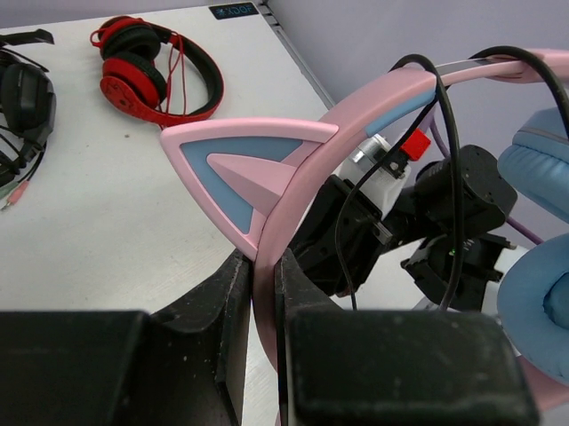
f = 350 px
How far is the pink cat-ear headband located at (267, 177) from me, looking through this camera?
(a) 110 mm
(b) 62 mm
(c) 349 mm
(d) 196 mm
(a) 110 mm
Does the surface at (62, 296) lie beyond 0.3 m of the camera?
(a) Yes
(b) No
(a) Yes
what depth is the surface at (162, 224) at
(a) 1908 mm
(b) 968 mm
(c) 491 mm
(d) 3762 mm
(c) 491 mm
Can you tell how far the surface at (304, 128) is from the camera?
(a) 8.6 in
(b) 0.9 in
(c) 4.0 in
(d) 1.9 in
(c) 4.0 in
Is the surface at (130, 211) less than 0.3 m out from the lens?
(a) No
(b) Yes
(a) No
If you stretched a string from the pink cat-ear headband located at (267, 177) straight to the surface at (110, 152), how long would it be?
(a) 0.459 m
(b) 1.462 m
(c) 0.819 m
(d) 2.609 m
(a) 0.459 m
